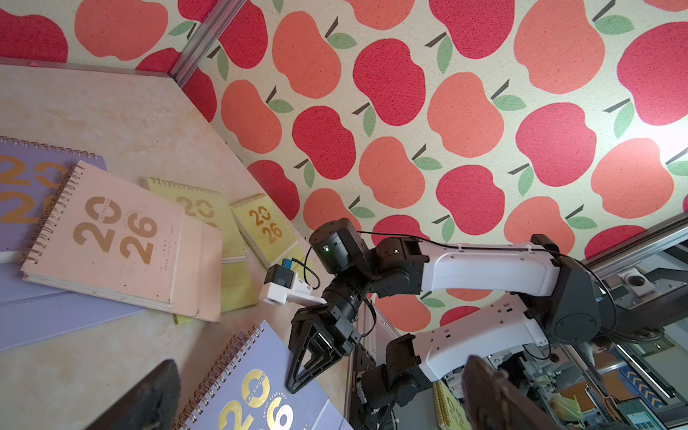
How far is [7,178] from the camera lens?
0.831ft

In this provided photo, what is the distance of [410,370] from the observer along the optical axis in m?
0.50

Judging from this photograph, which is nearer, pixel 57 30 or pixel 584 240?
pixel 57 30

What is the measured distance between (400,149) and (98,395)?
674 mm

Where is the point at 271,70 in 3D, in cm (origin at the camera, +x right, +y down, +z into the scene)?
(-18.2, -33.6, 67.6)

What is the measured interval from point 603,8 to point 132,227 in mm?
892

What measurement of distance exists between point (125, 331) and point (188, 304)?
7.4 centimetres

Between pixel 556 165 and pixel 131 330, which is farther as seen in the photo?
pixel 556 165

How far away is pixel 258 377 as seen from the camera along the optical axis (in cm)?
32.6

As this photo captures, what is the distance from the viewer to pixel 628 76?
2.041ft

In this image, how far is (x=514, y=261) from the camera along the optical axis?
415 mm

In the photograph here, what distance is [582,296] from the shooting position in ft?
1.31

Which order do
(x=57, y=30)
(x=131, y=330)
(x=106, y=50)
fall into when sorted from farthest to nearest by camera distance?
(x=106, y=50) > (x=57, y=30) > (x=131, y=330)

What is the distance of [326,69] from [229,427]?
0.66 metres

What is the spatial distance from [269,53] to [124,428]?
744mm

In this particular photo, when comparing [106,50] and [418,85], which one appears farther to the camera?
[418,85]

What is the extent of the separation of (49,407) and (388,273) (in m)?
0.37

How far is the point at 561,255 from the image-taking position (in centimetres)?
42.9

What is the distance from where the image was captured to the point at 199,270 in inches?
15.38

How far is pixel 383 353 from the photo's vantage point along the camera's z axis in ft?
2.49

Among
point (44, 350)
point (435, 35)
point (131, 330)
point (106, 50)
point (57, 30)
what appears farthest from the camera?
point (435, 35)

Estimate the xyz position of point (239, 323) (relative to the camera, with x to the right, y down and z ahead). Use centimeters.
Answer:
(-16.4, 15.7, 42.1)

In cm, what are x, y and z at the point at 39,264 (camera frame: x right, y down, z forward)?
(-28.3, 4.3, 23.2)
